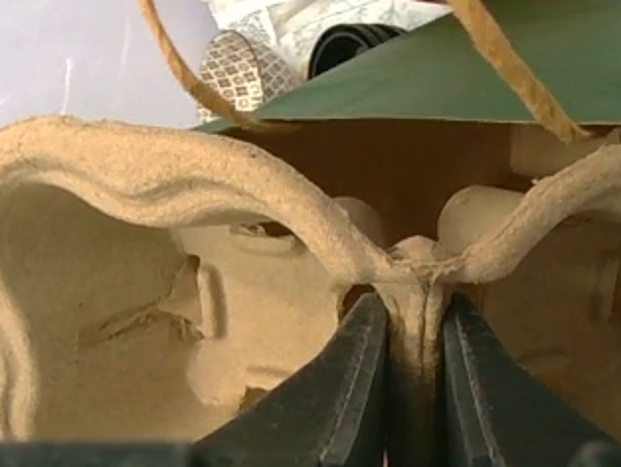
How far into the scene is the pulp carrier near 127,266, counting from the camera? 18.6cm
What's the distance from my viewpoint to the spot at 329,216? 12.3cm
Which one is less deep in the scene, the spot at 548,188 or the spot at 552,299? the spot at 548,188
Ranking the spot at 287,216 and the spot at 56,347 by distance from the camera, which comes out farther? the spot at 56,347
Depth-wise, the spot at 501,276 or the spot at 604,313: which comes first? the spot at 501,276
